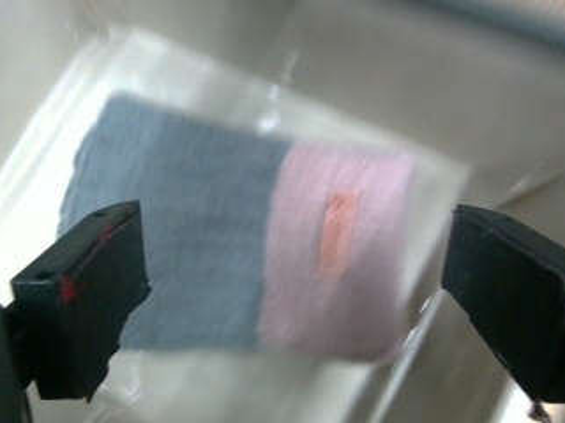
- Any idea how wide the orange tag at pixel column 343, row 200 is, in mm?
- That'd be about 13 mm.
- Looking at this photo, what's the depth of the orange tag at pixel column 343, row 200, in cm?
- 18 cm from the camera.
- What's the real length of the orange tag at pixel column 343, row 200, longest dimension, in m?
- It's 0.04 m long.
